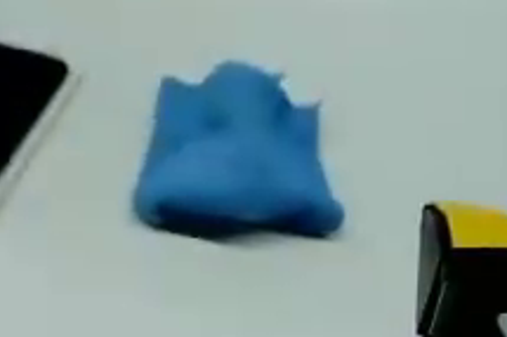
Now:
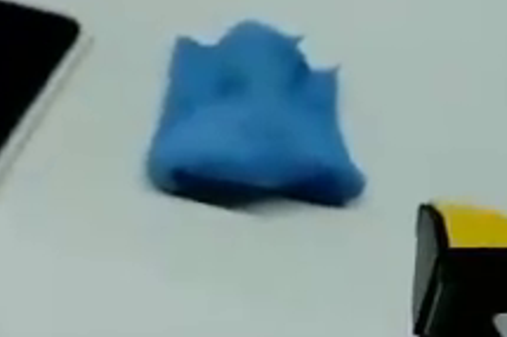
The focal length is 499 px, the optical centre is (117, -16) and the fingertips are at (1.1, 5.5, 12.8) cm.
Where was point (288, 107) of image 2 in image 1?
[272, 142]
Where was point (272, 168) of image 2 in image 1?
[256, 202]
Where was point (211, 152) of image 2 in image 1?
[196, 187]
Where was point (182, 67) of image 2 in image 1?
[168, 105]
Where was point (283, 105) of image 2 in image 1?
[267, 141]
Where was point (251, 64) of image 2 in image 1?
[235, 102]
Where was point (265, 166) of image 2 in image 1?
[249, 200]
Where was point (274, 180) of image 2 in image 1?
[258, 214]
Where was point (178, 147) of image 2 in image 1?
[164, 183]
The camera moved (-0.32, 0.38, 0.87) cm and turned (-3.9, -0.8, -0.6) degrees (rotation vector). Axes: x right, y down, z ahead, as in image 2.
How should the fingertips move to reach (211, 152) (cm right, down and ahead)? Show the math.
In image 1: (196, 187)
Lens distortion: too large to triangulate
Estimated depth ≈ 19.7 cm
Right of the camera ≈ 3.9 cm
Down from the camera ≈ 7.0 cm
From the fingertips = (right, down, depth) − fingertips = (3.9, 7.0, 19.7) − (1.1, 5.5, 12.8) = (2.8, 1.5, 6.9) cm
Between the fingers? no
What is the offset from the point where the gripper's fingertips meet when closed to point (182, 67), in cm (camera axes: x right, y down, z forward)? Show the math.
In image 1: (168, 105)
Lens distortion: small
Corrected for the turn = (168, 105) rotated by (3.9, 0.8, 0.6) degrees = (173, 70)
Parallax in x = 173 − 182 = -9 px, too small to triangulate
Estimated depth ≈ 25.8 cm
Right of the camera = (x − centre x) × depth ÷ focal length = (182 − 117) × 25.8 ÷ 499 = 3.4 cm
Down from the camera = (y − centre y) × depth ÷ focal length = (67 − (-16)) × 25.8 ÷ 499 = 4.3 cm
From the fingertips = (right, down, depth) − fingertips = (3.4, 4.3, 25.8) − (1.1, 5.5, 12.8) = (2.3, -1.2, 13.0) cm
Between the fingers? no
